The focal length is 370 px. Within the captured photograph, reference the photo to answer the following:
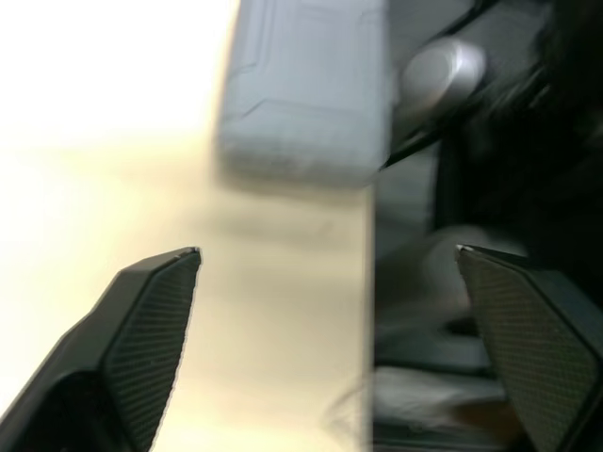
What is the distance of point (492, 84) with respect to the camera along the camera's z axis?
41.6cm

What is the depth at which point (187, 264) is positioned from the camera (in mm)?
92

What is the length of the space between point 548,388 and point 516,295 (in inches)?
0.69

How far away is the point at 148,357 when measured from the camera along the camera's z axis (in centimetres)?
6.8

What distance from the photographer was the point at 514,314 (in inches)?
2.96

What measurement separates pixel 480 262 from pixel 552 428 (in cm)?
3.7

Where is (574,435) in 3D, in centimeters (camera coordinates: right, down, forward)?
(4.5, 3.5, 6.1)

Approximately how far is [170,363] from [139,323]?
2.0 centimetres

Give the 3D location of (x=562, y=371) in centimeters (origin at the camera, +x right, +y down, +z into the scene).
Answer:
(4.5, 2.5, 6.3)

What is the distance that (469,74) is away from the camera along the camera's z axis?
0.423 meters

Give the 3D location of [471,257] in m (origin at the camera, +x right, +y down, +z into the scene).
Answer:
(0.044, 0.008, 0.096)

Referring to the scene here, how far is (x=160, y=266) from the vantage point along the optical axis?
7.8 centimetres

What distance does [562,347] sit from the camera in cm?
6.2

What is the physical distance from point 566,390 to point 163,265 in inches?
3.12

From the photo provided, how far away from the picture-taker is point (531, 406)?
2.82 inches

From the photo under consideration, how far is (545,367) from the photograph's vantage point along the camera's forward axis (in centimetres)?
6.7
